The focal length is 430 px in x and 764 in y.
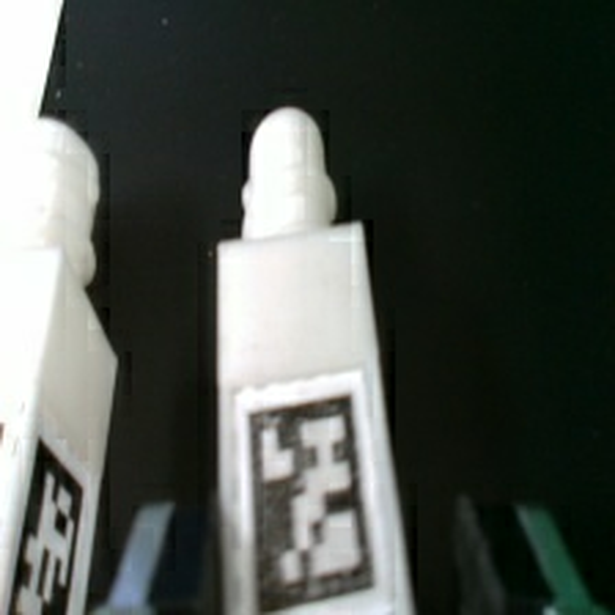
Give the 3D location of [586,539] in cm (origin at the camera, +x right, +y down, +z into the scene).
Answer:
(6.4, 3.1, 10.1)

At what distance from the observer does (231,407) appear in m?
0.082

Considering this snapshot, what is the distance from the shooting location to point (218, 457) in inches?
4.21

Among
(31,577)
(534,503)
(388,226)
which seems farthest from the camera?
(388,226)

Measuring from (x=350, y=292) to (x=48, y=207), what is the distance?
0.223 feet

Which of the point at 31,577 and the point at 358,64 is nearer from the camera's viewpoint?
the point at 31,577

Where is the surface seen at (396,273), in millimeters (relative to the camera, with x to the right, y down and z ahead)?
(24, -5, 123)

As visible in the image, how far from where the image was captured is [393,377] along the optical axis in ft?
0.371

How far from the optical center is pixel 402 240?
126 mm

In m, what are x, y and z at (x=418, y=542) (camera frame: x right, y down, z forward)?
(0.025, 0.031, 0.101)

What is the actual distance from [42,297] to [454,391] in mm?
94

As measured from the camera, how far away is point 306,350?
0.279 feet

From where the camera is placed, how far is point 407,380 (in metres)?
0.113

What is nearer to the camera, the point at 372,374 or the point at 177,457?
the point at 372,374

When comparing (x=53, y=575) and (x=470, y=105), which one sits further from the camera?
(x=470, y=105)

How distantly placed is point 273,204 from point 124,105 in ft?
0.236

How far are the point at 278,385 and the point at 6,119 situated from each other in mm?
111

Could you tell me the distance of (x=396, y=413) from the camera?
110mm

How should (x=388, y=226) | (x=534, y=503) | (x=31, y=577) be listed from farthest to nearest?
(x=388, y=226), (x=534, y=503), (x=31, y=577)

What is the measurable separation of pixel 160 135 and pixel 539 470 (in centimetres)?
12.0

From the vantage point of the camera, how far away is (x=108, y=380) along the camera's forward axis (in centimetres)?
10.7

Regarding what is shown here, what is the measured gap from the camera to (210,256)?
124 mm
